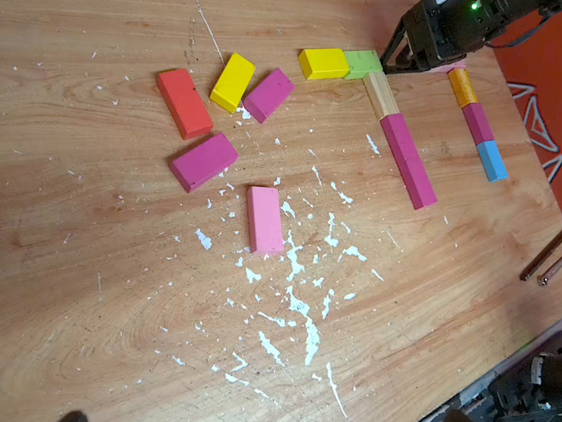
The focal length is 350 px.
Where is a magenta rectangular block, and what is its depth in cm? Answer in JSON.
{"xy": [212, 156], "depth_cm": 32.7}
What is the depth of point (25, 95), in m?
0.286
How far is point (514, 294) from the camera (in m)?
0.485
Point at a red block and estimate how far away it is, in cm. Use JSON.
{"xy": [177, 87], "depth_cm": 33.0}
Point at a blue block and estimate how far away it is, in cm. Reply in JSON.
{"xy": [493, 163], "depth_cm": 52.2}
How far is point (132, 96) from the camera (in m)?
0.325
